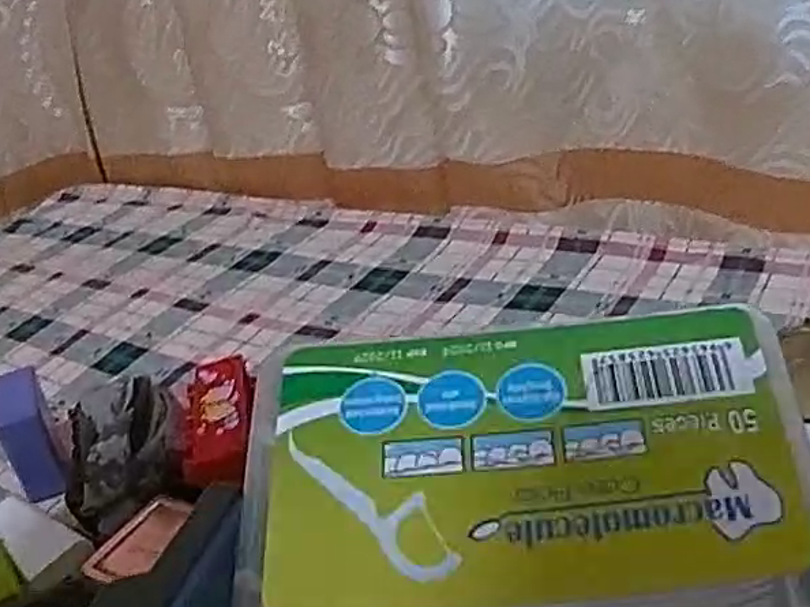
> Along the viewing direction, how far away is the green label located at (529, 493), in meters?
0.102
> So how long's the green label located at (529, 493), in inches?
2.7
